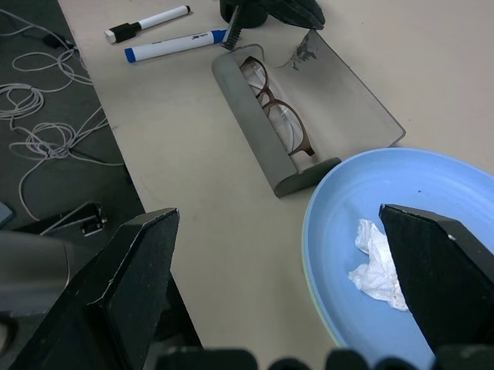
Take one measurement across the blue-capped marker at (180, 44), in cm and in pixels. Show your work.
True size ≈ 10.5 cm
Endpoints: (126, 56), (224, 35)
Size in pixels = sqrt((224 - 126)^2 + (56 - 35)^2) = 100 px
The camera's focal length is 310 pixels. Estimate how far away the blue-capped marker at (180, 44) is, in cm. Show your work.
Distance = focal length * true size / size in pixels = 310 * 10.5 / 100 = 32.5 cm
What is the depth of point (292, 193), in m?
0.240
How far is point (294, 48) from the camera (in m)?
0.337
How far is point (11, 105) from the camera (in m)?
1.121
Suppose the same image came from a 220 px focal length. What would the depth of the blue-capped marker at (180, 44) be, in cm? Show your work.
Distance = focal length * true size / size in pixels = 220 * 10.5 / 100 = 23.1 cm
